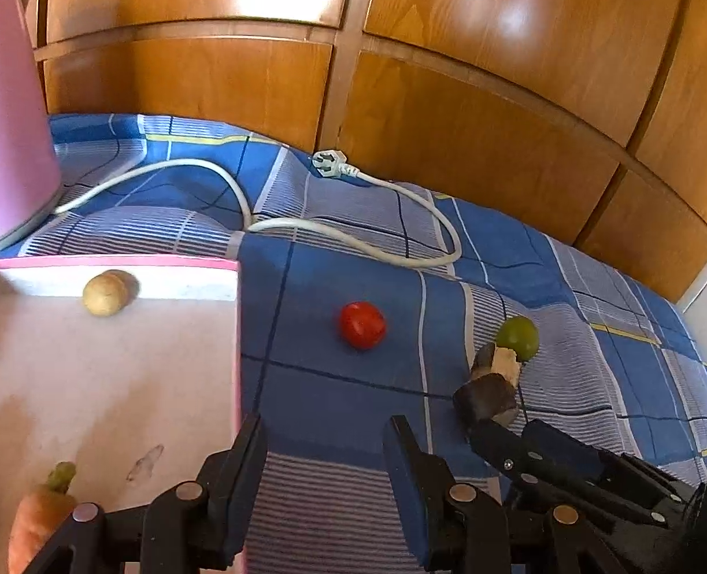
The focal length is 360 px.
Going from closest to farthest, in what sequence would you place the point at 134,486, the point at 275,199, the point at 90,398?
the point at 134,486
the point at 90,398
the point at 275,199

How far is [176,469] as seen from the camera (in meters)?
0.127

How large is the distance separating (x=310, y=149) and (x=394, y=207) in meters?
0.126

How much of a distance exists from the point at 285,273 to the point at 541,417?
20.1 centimetres

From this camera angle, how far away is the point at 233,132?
13.66 inches

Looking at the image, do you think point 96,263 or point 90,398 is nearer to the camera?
point 90,398

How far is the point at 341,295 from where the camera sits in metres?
0.230

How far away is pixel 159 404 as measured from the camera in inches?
5.79

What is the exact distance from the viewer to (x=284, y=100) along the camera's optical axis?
0.342 metres

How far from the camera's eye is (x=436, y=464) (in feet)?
0.279

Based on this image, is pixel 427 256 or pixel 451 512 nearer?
pixel 451 512

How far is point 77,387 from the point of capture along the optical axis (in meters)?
0.137

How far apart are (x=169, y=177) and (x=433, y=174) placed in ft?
0.949

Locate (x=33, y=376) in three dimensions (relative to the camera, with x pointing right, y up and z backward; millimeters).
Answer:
(-174, -43, -130)

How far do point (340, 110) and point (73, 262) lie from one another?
302mm

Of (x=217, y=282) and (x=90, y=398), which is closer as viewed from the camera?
(x=90, y=398)

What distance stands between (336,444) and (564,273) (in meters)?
0.336

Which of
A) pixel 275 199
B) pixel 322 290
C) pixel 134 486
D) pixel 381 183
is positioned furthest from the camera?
pixel 381 183

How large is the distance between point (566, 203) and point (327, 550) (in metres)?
0.482

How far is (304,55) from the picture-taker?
310 millimetres

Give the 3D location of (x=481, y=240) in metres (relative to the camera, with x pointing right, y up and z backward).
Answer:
(0.134, 0.050, -0.354)

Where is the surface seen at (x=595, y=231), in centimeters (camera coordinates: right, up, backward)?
(36.3, 9.4, -44.0)

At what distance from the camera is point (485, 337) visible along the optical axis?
246mm
